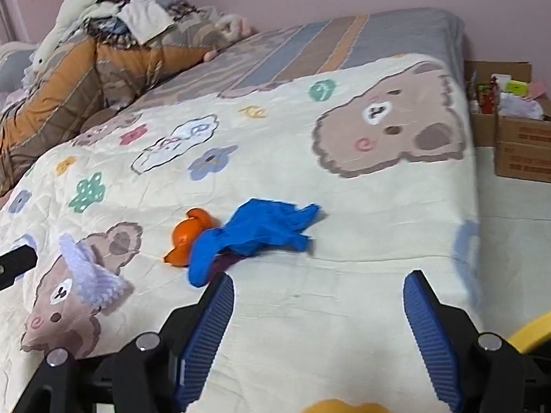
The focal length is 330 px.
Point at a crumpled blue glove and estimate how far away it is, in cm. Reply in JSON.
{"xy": [252, 232], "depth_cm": 27.5}
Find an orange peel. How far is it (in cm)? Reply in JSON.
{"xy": [186, 240], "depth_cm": 30.8}
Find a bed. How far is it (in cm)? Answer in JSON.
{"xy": [373, 218], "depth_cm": 29.3}
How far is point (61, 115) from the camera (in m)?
0.968
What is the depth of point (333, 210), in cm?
32.2
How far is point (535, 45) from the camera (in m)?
1.233
